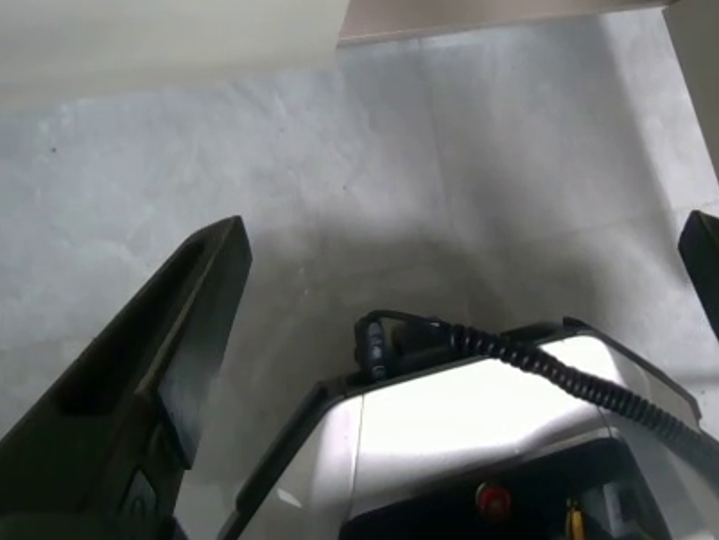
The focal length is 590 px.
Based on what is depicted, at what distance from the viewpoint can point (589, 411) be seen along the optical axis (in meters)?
0.48

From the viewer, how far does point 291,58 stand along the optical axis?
50.3 cm

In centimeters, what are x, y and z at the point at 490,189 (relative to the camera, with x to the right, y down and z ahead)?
(16.1, -9.8, 69.5)

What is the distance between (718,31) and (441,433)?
0.46 metres

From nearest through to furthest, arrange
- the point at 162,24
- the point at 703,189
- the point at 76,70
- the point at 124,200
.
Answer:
the point at 162,24 < the point at 76,70 < the point at 124,200 < the point at 703,189

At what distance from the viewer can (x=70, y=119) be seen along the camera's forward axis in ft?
2.06

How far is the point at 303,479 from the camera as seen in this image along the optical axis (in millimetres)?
463

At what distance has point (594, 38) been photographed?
68.9cm

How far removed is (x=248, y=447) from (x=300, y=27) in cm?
46.8

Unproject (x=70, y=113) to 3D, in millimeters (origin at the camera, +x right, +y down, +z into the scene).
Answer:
(-295, -161, 628)

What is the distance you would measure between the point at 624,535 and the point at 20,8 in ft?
1.85

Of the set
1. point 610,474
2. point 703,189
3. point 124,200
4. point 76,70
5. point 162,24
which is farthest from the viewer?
point 703,189

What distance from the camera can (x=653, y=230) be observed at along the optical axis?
2.386 feet

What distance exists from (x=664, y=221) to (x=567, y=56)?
25.2cm

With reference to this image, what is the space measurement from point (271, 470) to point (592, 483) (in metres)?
0.27

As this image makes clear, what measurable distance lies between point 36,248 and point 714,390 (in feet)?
2.82

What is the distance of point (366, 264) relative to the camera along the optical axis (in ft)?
2.25

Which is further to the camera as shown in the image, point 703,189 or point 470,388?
point 703,189

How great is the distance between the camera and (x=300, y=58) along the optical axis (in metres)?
0.51

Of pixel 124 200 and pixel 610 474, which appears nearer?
pixel 610 474

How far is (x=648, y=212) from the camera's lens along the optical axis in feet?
2.37

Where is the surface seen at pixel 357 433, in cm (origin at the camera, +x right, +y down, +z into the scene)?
(0.0, 12.9, 46.2)

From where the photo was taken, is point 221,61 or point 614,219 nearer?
point 221,61
